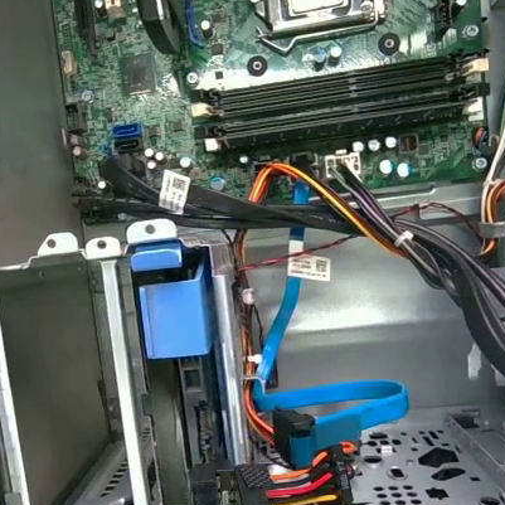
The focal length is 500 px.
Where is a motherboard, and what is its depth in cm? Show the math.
Location: (204, 83)
Endpoints: (64, 90), (487, 90)
Span in the image = 487 - 64 = 423 px
Actual span: about 24.3 cm
Distance from the camera = focal length * actual span / span in the image = 500 * 24.3 / 423 = 28.7 cm
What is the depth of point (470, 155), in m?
0.284
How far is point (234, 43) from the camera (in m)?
0.296
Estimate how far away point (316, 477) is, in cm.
17.7
